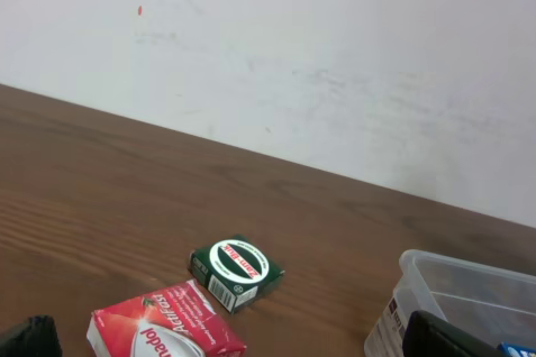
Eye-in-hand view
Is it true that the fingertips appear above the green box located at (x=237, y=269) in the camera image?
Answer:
no
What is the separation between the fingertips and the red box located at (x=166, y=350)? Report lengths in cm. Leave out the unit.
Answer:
14.9
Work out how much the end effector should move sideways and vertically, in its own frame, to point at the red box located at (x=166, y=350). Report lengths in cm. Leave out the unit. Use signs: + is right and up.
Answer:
[-3.6, -11.1]
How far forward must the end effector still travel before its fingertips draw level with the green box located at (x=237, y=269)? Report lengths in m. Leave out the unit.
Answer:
0.195
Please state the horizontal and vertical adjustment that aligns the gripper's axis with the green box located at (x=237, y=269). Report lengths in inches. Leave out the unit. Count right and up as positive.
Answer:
[0.4, -4.9]
